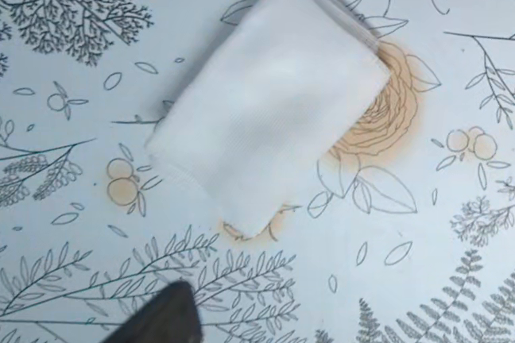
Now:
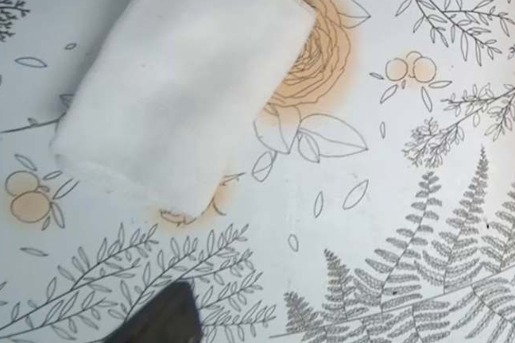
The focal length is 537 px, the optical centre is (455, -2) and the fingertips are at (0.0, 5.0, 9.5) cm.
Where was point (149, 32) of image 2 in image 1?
[243, 61]
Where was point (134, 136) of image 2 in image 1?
[214, 150]
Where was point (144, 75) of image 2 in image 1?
[232, 98]
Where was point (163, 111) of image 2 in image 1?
[241, 134]
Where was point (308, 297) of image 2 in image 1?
[337, 340]
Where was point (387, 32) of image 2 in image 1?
[454, 102]
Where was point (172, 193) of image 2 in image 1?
[235, 209]
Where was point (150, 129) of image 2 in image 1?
[228, 147]
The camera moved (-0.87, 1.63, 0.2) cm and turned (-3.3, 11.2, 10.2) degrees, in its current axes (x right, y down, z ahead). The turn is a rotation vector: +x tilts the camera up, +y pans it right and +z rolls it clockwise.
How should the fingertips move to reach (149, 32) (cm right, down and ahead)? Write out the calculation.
In image 1: (243, 61)
Lens distortion: small
With the camera's turn undone = (243, 61) rotated by (3.3, -11.2, -10.2) degrees = (126, 85)
Shift in y = 85 - 32 = 53 px
Pixels from centre = 85 - (-2) = 87 px
Depth = (focal length * move down - pixels from centre * move ahead) / shift = (537 * 1.63 - 87 * 0.2) / 53 = (875.31 - 17.4) / 53 = 857.91 / 53 = 16.2 cm
Right of the camera = (x - centre x) * depth / focal length = (149 - 455) * 16.2 / 537 = -9.2 cm
Down from the camera = (y - centre y) * depth / focal length = (32 - (-2)) * 16.2 / 537 = 1.0 cm
Offset = (right, down, depth) - fingertips = (-9.2, 1.0, 16.2) - (0.0, 5.0, 9.5) = (-9.2, -4.0, 6.7) cm
Between the fingers? no
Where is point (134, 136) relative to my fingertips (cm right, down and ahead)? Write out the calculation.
In image 1: (214, 150)
Lens distortion: small
With the camera's turn undone = (214, 150) rotated by (3.3, -11.2, -10.2) degrees = (113, 186)
Shift in y = 186 - 136 = 50 px
Pixels from centre = 186 - (-2) = 188 px
Depth = (focal length * move down - pixels from centre * move ahead) / shift = (537 * 1.63 - 188 * 0.2) / 50 = (875.31 - 37.6) / 50 = 837.71 / 50 = 16.8 cm
Right of the camera ~ -10.1 cm
Down from the camera ~ 4.0 cm
Offset = (right, down, depth) - fingertips = (-10.1, 4.0, 16.8) - (0.0, 5.0, 9.5) = (-10.1, -1.0, 7.3) cm
Between the fingers? no
